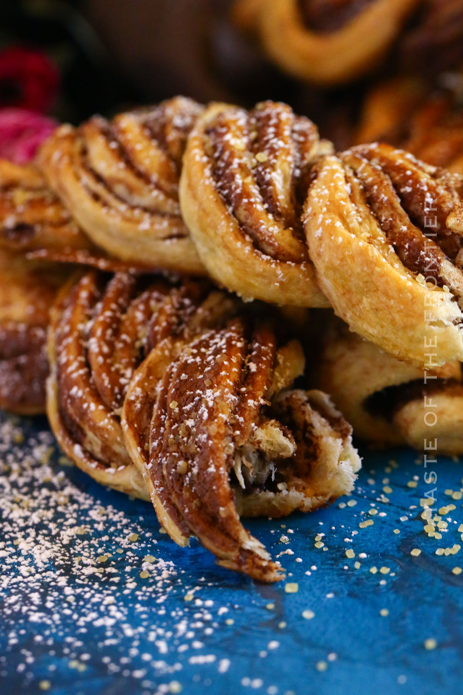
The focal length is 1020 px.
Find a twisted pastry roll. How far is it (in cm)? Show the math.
Pixel: (232, 436)
Edge pixels: (191, 324), (280, 576)
Apparent span = sqrt((280 - 191)**2 + (576 - 324)**2) = 267 px
Physical span ~ 5.5 cm
Distance from the camera = focal length * physical span / apparent span = 1020 * 5.5 / 267 = 21.0 cm
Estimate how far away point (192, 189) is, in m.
0.23
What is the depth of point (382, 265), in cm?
20.0
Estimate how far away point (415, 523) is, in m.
0.21
